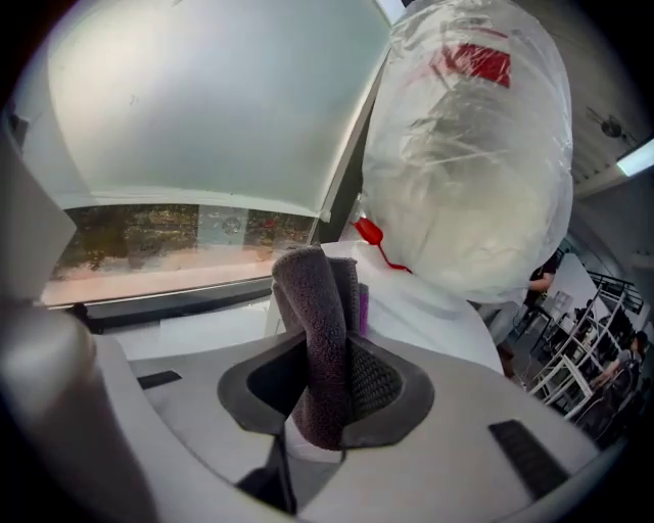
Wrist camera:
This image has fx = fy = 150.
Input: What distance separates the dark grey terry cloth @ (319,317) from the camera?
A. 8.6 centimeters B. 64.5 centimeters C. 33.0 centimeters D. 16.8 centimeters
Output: A
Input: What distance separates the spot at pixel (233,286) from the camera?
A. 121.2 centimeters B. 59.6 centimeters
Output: B
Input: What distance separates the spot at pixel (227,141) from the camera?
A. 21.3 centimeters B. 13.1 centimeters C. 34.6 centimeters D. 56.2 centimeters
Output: C
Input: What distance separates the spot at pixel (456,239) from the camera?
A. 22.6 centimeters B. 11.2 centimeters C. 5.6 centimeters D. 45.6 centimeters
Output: B
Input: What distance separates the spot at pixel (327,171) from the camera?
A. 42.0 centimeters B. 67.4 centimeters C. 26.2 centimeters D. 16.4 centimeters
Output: B
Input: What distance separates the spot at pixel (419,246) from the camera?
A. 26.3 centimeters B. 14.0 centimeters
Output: B
